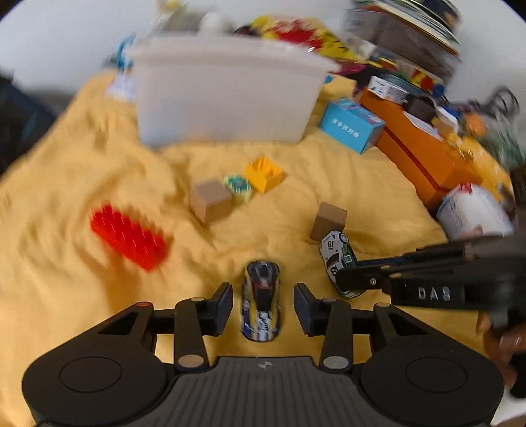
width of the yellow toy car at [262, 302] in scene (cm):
2.8
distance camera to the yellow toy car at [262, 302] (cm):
17.3
